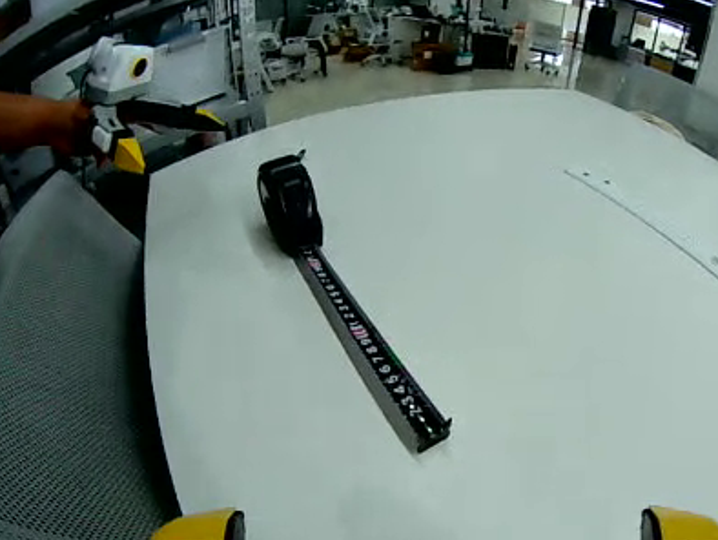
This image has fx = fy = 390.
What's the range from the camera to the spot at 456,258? Approx. 14.3 inches.
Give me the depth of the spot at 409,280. Approx. 13.5 inches.
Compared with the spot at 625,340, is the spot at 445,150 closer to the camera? No.
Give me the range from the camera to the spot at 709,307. Approx. 11.1 inches.
